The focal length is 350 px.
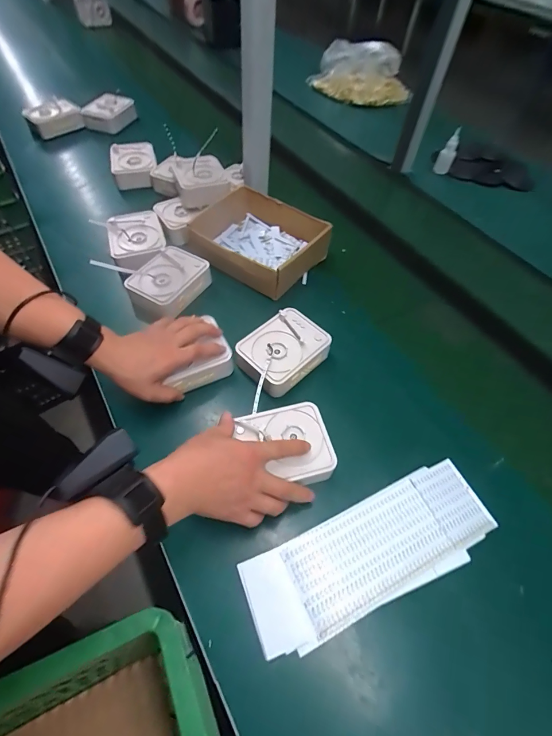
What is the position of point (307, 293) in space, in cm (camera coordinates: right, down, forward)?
(5.8, -13.9, 65.9)

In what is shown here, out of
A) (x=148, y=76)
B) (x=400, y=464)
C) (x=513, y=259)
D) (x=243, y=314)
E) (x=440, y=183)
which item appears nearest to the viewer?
(x=400, y=464)

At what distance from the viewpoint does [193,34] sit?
1.49 meters

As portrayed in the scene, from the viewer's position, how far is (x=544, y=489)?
19.65 inches

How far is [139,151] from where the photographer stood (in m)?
0.81

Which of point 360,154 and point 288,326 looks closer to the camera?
point 288,326

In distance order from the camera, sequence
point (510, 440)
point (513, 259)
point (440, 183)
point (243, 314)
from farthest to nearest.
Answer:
point (440, 183) → point (513, 259) → point (243, 314) → point (510, 440)

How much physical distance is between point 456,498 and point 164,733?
53.6 cm

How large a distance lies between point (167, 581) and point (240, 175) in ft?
2.52

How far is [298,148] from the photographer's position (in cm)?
119.5

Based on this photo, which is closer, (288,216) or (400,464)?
(400,464)

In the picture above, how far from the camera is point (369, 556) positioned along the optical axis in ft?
1.33

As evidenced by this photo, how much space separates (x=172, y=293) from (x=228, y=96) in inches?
40.59

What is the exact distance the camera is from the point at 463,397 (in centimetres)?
51.6

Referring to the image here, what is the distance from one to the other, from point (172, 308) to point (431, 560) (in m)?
0.52

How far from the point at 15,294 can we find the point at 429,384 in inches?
21.01

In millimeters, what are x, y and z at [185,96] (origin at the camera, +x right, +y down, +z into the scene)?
(-302, -901, 1170)

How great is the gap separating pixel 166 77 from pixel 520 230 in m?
1.31

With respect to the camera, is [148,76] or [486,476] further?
[148,76]

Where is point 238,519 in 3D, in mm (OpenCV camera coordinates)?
(-40, 161, 376)

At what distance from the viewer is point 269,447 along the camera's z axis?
0.40m

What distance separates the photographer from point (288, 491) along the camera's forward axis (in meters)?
0.40

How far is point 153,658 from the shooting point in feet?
1.87
